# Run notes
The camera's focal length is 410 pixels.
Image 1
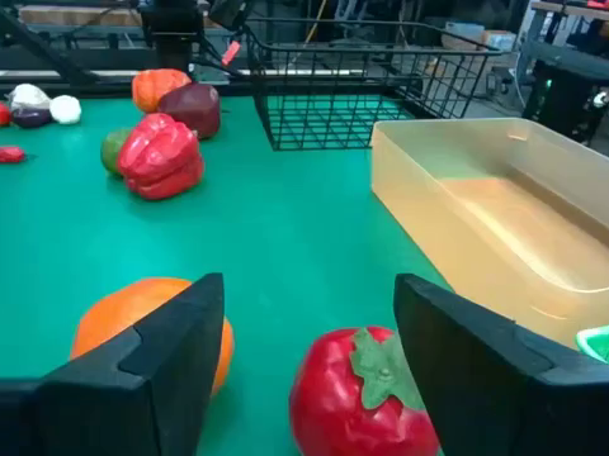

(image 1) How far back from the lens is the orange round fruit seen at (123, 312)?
7.1 inches

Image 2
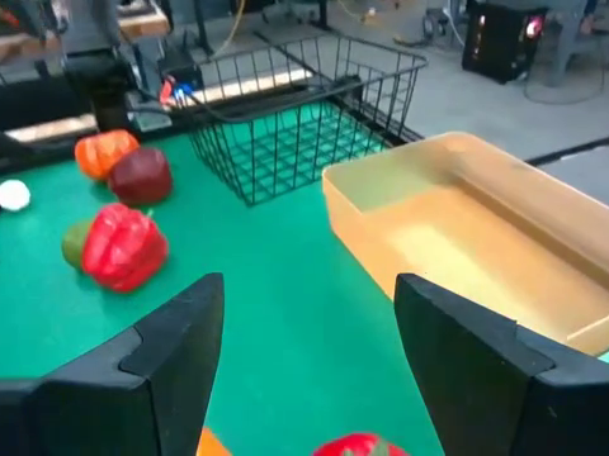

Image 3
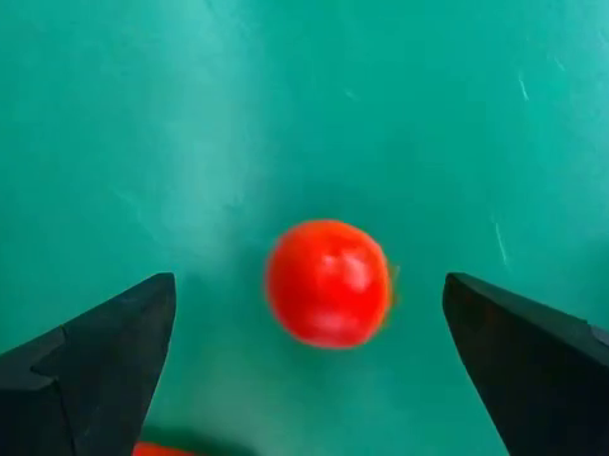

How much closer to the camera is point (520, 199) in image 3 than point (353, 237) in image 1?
8.7 inches

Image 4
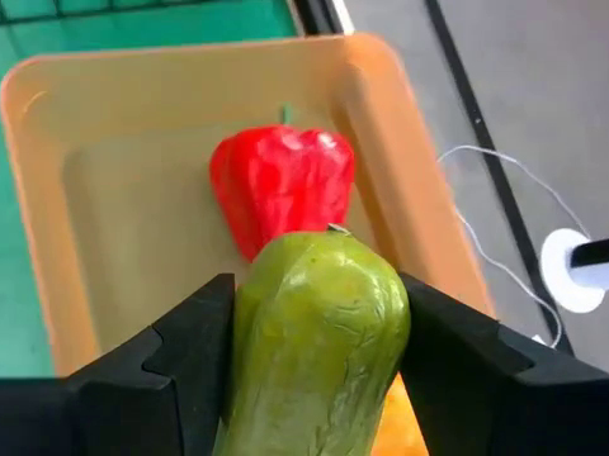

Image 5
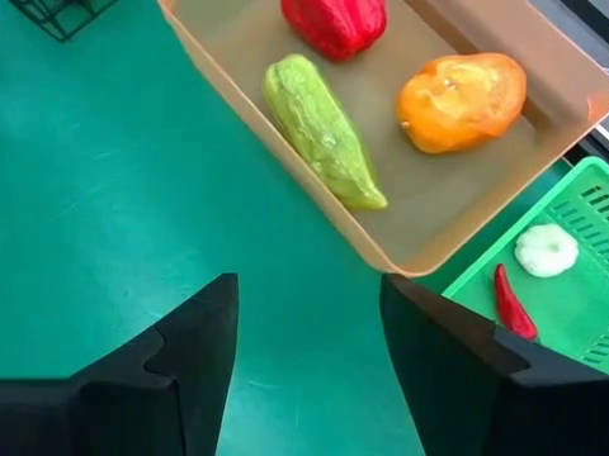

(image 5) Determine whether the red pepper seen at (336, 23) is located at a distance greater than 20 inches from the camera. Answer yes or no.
No

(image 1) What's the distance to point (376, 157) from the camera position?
15.9 inches

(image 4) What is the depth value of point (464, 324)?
3.1 inches

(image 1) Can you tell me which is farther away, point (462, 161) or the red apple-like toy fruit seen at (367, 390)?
Point (462, 161)

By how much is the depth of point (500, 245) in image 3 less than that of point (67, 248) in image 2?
10.1 inches

